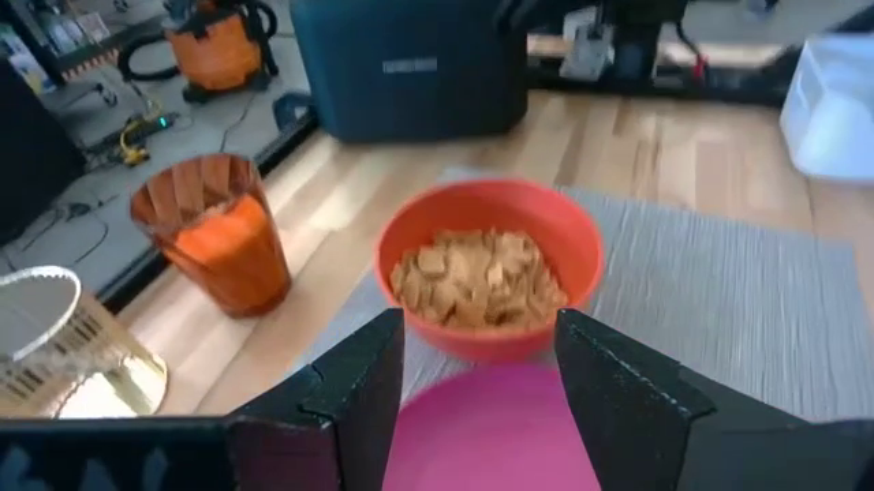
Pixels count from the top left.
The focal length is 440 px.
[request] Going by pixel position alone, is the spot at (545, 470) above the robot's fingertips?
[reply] no
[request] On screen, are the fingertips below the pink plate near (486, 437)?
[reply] no
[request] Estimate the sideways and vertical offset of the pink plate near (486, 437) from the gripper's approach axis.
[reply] right: 0.7 in / down: 5.7 in
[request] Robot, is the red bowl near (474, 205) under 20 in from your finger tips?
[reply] yes
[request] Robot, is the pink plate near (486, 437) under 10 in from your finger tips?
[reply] yes
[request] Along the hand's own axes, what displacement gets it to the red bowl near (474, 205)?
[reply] right: 0.6 in / down: 1.3 in / forward: 10.0 in
